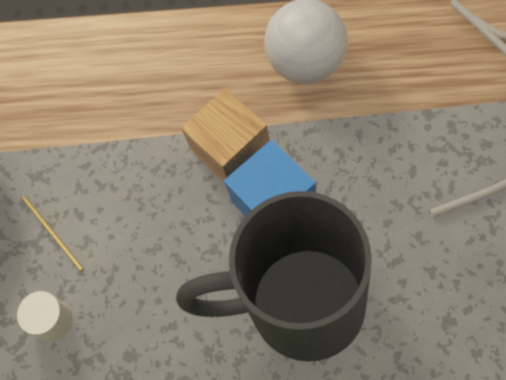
### Is it the case that the cap at (44, 316) lies farther from the camera than point (92, 62)?
no

### Depth estimate for the cube at (225, 134), please.
499mm

### So how far away from us is the ball at (306, 41) in this picture?
503mm

### Give the depth of point (280, 51) relative to the camera.
512mm

